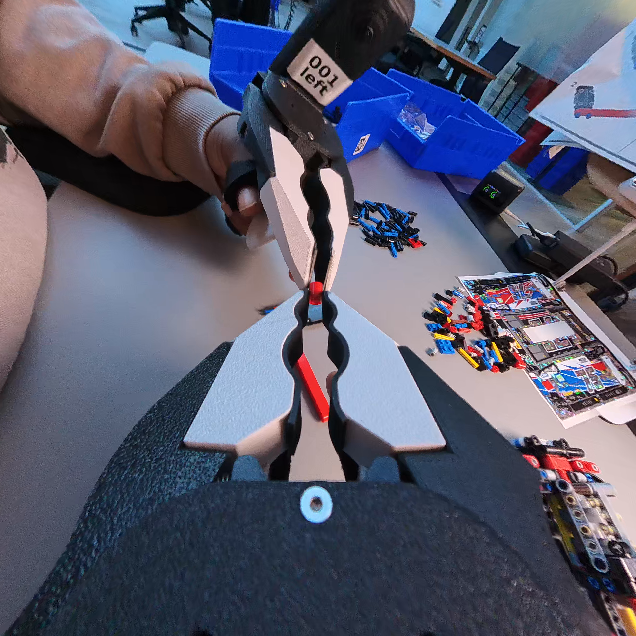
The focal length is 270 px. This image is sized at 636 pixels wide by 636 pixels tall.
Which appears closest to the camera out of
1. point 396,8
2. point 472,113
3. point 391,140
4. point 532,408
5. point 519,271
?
point 396,8

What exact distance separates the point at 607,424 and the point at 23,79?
63.0 centimetres

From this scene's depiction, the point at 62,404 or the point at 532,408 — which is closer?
the point at 62,404

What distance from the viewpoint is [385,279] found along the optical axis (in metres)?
0.316

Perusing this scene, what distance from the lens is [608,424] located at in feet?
0.964

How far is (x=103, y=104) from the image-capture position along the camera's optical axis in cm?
22.0

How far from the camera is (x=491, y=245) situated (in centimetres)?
46.8

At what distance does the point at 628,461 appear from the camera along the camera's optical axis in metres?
0.271

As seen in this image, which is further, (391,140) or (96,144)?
(391,140)

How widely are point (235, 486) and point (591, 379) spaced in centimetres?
43.6

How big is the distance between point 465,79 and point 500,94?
205.4 centimetres

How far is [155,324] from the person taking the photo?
0.196 m

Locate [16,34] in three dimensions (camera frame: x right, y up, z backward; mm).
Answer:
(-224, 211, -199)

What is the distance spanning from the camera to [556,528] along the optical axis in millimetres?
182

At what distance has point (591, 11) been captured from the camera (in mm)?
3242

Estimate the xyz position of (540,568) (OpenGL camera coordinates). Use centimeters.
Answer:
(3.8, -4.3, -4.5)

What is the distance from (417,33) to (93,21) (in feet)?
11.905

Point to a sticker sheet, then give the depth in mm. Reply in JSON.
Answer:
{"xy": [557, 347], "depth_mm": 338}
